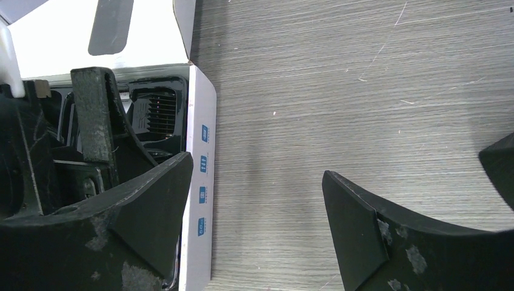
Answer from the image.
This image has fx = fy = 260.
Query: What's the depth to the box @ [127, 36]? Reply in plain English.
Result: Somewhere near 10.4 inches.
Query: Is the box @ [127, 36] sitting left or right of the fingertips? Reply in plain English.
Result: The box @ [127, 36]? left.
